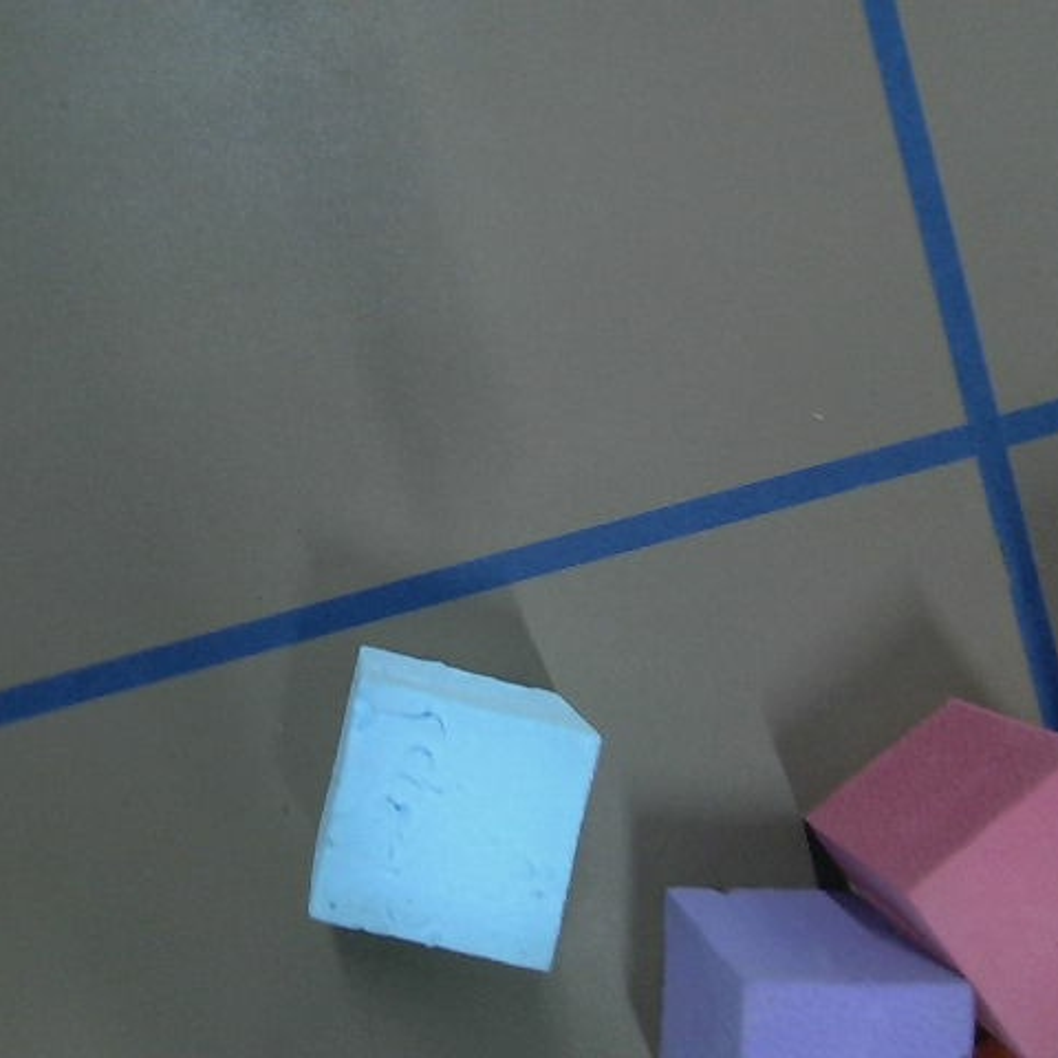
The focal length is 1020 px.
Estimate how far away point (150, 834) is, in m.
0.28
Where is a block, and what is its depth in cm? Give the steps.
Position in the image: (461, 776)
Edges: (332, 781), (579, 837)
Size in the image = sqrt((579 - 332)**2 + (837 - 781)**2) = 253 px
Actual size ~ 5.8 cm
Depth = focal length * actual size / size in the image = 1020 * 5.8 / 253 = 23.4 cm
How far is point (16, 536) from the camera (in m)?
0.28
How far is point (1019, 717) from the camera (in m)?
0.29
